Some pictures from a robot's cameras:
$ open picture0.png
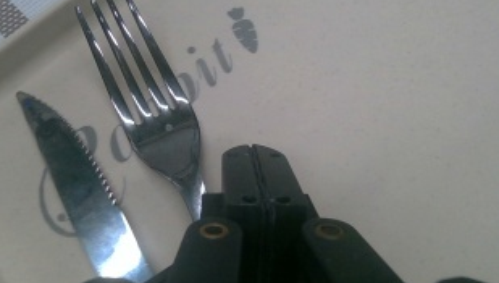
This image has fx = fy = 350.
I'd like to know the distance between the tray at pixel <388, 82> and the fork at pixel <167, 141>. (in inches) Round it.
3 inches
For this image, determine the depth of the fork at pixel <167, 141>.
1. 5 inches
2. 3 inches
1.
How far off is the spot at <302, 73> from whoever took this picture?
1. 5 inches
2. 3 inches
1.
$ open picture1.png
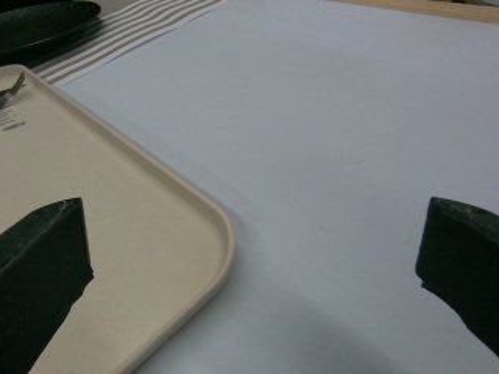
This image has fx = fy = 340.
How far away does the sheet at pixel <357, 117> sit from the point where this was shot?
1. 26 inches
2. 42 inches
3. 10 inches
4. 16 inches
3.
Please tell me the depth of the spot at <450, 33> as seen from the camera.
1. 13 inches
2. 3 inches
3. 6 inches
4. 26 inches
1.
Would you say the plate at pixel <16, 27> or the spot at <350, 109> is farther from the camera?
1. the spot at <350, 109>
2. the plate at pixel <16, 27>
2.
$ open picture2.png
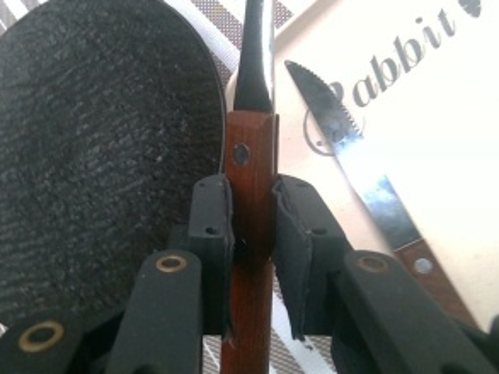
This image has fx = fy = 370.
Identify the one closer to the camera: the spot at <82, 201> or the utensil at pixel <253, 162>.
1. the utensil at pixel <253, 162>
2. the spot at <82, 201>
1.
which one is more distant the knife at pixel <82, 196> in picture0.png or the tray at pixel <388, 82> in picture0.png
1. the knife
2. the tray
2.
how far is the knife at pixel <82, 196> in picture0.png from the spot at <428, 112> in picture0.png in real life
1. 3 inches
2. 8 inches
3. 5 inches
3.
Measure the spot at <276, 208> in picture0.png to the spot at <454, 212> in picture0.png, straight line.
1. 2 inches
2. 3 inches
2.
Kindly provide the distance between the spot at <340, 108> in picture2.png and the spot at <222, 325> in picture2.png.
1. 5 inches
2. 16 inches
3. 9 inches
1.
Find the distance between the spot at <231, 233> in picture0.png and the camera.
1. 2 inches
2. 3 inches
2.
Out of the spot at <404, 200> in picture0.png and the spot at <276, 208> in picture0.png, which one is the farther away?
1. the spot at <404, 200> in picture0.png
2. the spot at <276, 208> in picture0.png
1.
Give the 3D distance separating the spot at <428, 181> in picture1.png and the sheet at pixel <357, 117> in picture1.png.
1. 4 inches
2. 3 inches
2.
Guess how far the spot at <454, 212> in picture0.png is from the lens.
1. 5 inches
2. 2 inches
1.
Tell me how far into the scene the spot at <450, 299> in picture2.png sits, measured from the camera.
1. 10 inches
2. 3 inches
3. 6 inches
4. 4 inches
3.
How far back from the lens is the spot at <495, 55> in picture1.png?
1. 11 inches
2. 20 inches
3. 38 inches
1.
